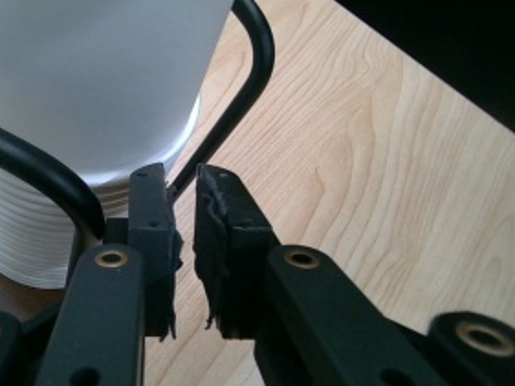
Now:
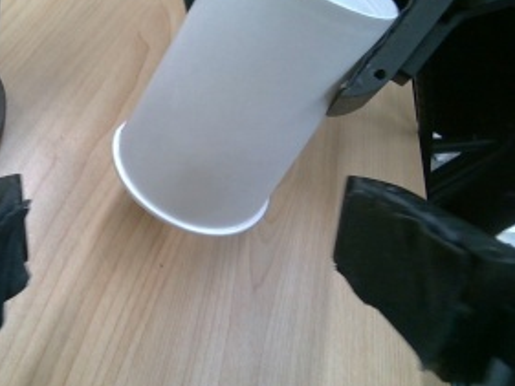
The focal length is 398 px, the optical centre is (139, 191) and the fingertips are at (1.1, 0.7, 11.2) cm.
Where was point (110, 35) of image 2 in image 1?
[285, 168]
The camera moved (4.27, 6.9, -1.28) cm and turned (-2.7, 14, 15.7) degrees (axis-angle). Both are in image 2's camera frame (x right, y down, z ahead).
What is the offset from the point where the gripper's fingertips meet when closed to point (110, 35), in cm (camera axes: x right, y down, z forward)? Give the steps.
Match in image 1: (285, 168)
Lens distortion: small
Without the rotation = (285, 168) rotated by (2.7, -14, -15.7) degrees = (170, 127)
Shift in y = 127 - 35 = 92 px
Pixels from centre = 127 - 191 = -64 px
Depth = (focal length * move down - pixels from centre * move ahead) / shift = (398 * 6.9 - (-64) * (-1.28)) / 92 = (2746.2 - 81.92) / 92 = 2664.28 / 92 = 29.0 cm
Right of the camera = (x - centre x) * depth / focal length = (110 - 139) * 29.0 / 398 = -2.1 cm
Down from the camera = (y - centre y) * depth / focal length = (35 - 191) * 29.0 / 398 = -11.4 cm
From the fingertips = (right, down, depth) - fingertips = (-2.1, -11.4, 29.0) - (1.1, 0.7, 11.2) = (-3.2, -12.1, 17.8) cm
Between the fingers? no
